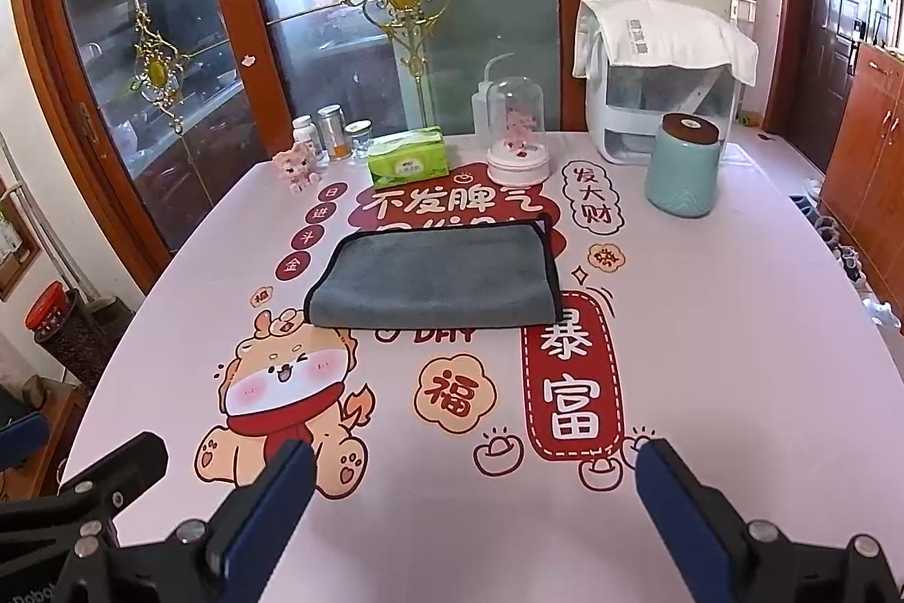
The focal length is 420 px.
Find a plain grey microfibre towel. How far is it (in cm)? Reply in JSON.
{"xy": [460, 277], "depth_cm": 50.6}
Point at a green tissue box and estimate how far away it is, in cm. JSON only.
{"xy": [411, 155], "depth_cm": 65.7}
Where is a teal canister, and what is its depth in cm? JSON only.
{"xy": [682, 177], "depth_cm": 52.6}
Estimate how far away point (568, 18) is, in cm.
63.8
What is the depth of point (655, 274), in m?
0.498
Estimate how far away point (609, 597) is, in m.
0.269
